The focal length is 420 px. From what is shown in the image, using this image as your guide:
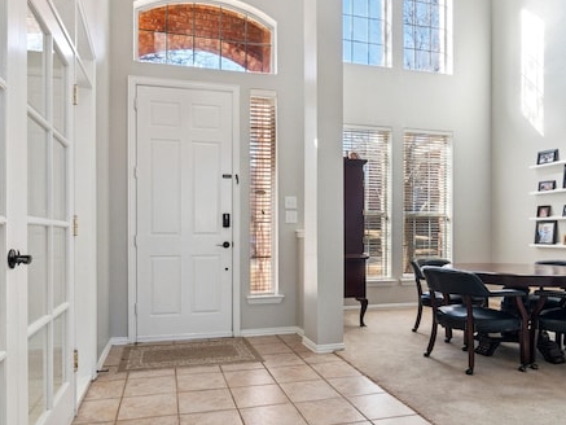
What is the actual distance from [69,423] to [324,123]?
9.67 feet

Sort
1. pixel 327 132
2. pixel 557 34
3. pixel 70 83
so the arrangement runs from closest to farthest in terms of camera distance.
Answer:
pixel 70 83 < pixel 327 132 < pixel 557 34

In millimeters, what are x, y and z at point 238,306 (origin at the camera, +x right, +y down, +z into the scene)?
(-458, 977, 4280)

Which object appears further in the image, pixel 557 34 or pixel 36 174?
pixel 557 34

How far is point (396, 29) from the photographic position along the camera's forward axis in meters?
6.03

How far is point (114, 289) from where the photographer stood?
13.1 feet

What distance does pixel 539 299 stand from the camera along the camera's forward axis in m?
3.21

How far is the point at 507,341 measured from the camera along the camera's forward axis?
12.1 feet

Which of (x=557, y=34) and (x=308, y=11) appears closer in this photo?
(x=308, y=11)

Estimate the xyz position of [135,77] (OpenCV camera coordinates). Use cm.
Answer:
(-145, -131, 415)

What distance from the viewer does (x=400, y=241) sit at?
5833 mm

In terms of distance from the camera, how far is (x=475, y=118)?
627cm

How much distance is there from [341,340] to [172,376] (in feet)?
5.03

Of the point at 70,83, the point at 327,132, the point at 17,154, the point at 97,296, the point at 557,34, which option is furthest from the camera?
the point at 557,34

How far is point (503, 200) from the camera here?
6.09 meters

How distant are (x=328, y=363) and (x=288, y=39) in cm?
342

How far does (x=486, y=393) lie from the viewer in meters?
2.74

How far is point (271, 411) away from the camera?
8.04 ft

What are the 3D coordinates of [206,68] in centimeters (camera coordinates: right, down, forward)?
(-80, -150, 446)

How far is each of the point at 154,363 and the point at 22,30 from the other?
265cm

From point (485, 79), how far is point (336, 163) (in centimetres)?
387

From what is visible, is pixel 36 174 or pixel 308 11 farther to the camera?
pixel 308 11

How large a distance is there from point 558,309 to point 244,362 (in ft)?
8.70
